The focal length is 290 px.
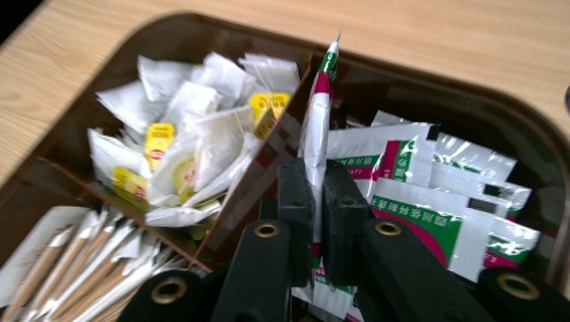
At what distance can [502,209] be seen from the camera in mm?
125

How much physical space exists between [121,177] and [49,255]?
0.193 ft

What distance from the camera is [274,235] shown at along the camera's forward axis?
0.070 meters

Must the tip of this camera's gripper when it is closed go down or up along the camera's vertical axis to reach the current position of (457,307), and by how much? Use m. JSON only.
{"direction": "down", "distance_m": 0.016}

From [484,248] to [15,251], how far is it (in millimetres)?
246

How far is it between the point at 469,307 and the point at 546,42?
0.233 m

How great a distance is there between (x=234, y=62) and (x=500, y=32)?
0.622 ft

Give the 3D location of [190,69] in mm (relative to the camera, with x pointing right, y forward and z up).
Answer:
(-68, 213, 68)

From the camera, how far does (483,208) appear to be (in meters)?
0.112

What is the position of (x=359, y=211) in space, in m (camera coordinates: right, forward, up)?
(0.020, 0.076, -0.013)

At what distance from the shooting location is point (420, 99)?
0.148 meters

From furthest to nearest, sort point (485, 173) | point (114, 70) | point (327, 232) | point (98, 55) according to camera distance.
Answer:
point (98, 55) > point (114, 70) > point (485, 173) > point (327, 232)

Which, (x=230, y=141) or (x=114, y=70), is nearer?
(x=230, y=141)

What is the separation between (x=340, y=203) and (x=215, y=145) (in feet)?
0.339

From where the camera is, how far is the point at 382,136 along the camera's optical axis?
0.152m

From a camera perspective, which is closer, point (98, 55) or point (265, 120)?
point (265, 120)

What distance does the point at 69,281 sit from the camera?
0.162 metres

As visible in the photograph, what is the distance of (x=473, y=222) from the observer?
113 mm

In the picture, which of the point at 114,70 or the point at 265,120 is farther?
the point at 114,70

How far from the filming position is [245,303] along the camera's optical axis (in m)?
0.050

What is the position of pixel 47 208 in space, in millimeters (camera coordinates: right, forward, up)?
(-150, 184, -30)

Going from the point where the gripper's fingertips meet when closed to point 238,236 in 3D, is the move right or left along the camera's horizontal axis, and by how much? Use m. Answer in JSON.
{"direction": "left", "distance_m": 0.034}

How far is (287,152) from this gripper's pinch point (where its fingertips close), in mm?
65

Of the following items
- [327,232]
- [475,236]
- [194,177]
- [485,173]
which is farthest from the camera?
[194,177]

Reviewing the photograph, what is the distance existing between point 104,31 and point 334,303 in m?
0.348

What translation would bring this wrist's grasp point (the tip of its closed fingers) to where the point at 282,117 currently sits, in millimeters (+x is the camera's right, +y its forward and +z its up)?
(-9, 47, 32)

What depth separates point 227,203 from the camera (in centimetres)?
14.6
